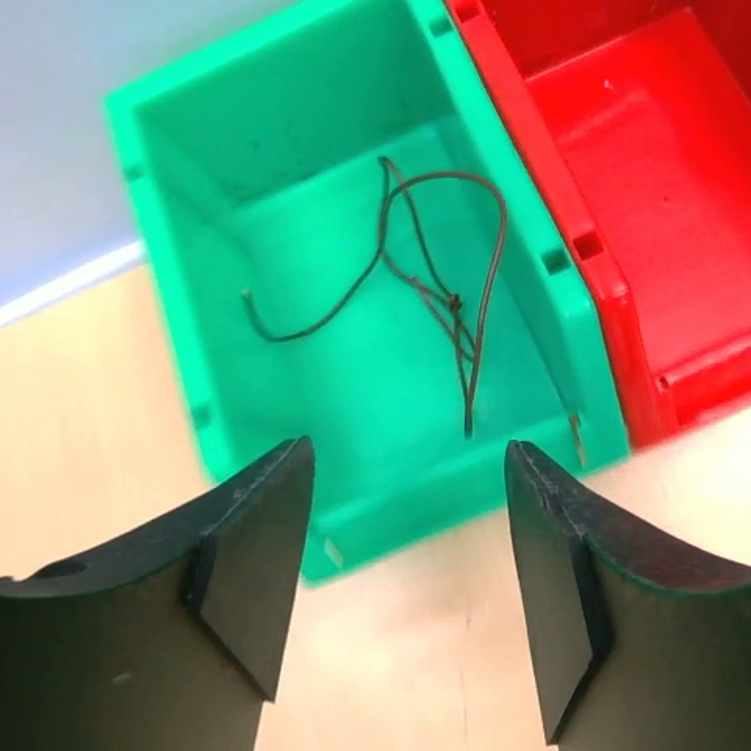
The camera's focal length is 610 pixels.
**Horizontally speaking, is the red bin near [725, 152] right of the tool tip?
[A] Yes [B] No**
[A] Yes

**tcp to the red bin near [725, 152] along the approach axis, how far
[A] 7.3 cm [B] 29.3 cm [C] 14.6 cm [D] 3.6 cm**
[C] 14.6 cm

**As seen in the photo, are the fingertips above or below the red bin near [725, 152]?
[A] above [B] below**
[B] below

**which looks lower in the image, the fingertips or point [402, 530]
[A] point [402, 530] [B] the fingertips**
[A] point [402, 530]

